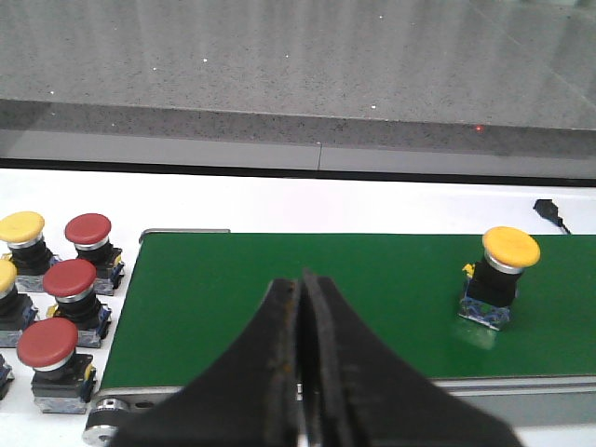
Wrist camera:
- Camera distance of pixel 6,195?
[1] 43.7 inches
[2] 21.4 inches
- 2
- Less than 10 inches between the lens and pixel 165,89?
[1] No
[2] Yes
- 1
- How far off is pixel 114,26 from whoever took this picture?
[1] 10.7 inches
[2] 29.2 inches
[3] 17.7 inches
[4] 6.5 inches
- 2
